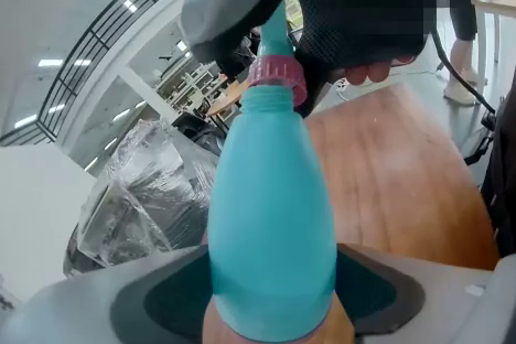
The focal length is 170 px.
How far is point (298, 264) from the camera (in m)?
0.06
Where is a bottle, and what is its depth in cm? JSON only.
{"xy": [270, 214], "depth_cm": 6.1}
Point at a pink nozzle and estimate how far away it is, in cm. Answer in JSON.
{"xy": [276, 68], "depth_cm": 6.9}
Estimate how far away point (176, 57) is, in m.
3.02
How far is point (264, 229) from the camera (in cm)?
6.1
